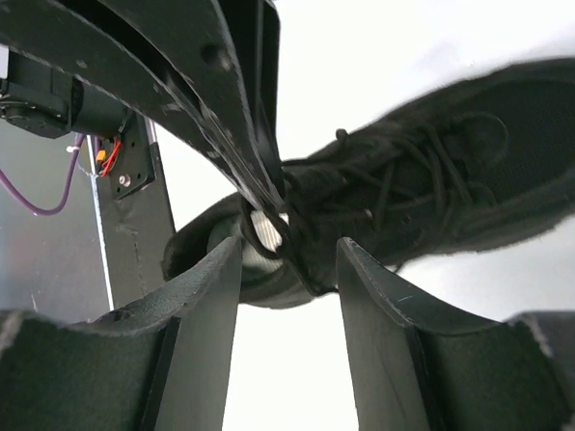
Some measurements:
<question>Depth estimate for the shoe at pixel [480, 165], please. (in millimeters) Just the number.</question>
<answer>180</answer>
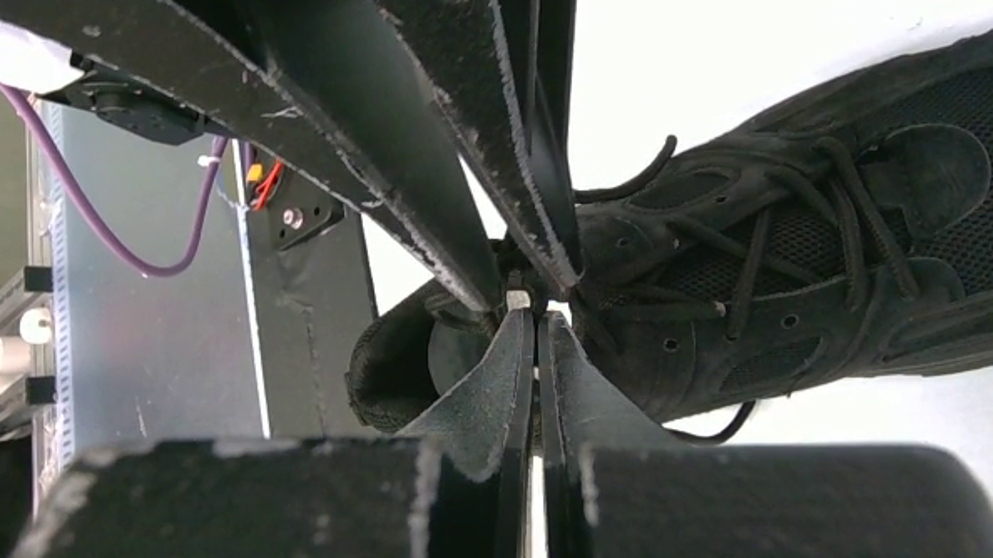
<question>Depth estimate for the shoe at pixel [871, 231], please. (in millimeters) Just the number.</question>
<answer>166</answer>
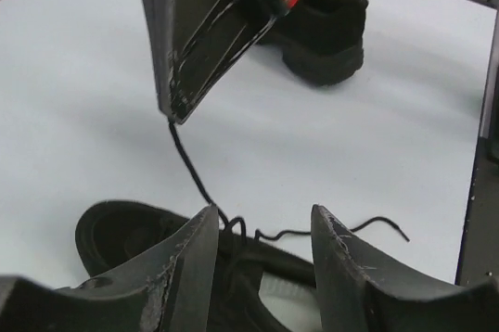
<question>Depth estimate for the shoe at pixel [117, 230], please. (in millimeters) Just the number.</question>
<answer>314</answer>
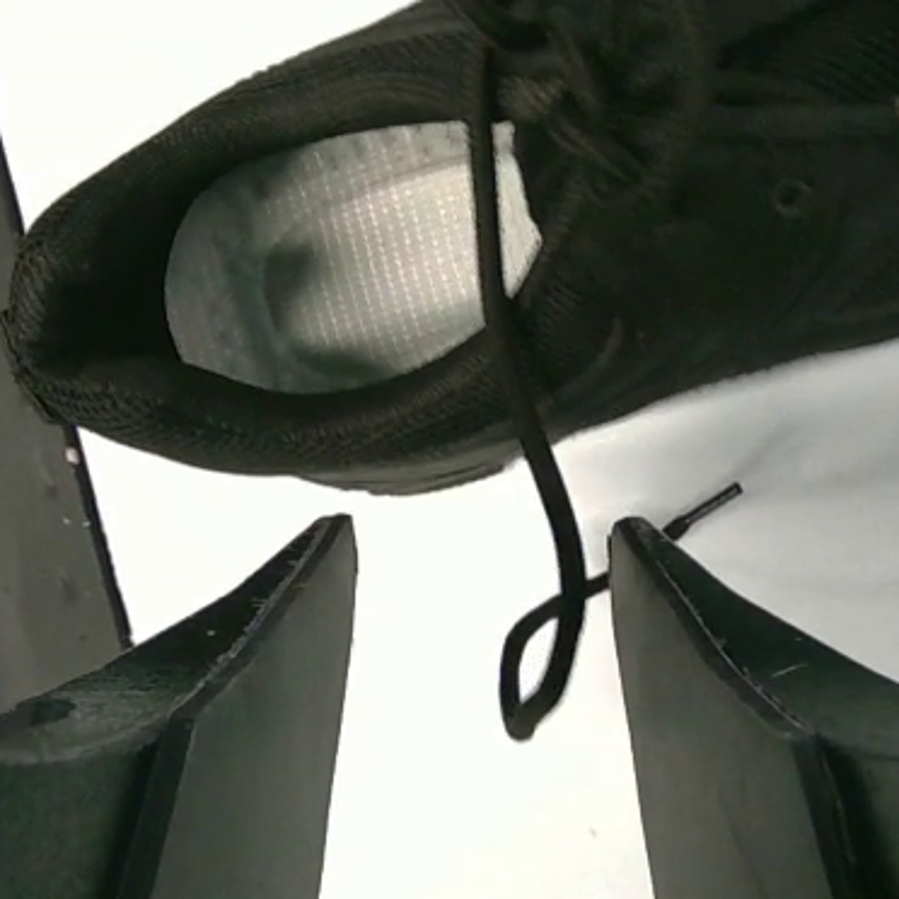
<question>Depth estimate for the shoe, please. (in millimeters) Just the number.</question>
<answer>115</answer>
